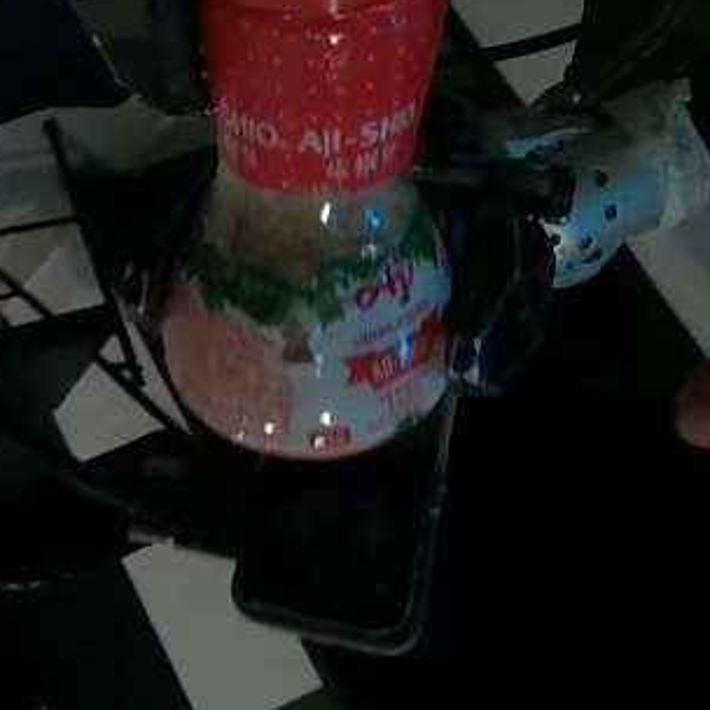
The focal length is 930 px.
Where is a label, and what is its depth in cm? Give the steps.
Pixel: (318, 99)
Edges: (215, 99), (425, 90)
Apparent size = √((425 − 215)² + (99 − 90)²) = 210 px
Actual size ≈ 2.3 cm
Depth = focal length × actual size / apparent size = 930 × 2.3 / 210 = 10.2 cm
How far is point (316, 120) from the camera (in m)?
0.096
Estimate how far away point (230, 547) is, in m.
0.202
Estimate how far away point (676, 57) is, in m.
0.089
